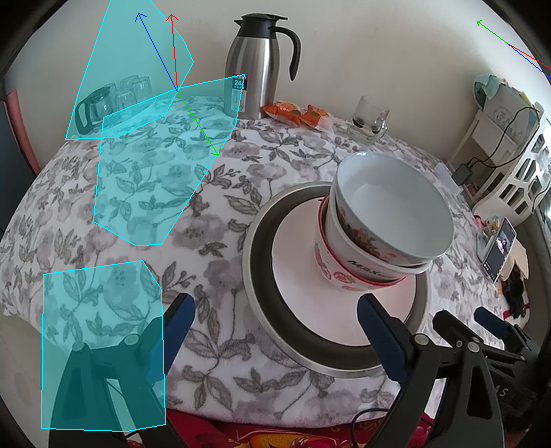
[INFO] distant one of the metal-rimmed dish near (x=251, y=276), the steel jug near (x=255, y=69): The steel jug
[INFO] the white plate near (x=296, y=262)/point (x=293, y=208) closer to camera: The white plate near (x=296, y=262)
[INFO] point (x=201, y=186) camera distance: 316 millimeters
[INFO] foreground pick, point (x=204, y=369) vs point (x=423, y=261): Point (x=423, y=261)
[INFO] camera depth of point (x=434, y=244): 138 millimeters
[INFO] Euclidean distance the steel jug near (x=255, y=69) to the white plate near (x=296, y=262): 420 millimeters
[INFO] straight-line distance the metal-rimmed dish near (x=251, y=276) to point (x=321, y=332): 81 millimeters
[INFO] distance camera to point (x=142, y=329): 193 millimeters
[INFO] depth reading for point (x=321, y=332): 172 millimeters
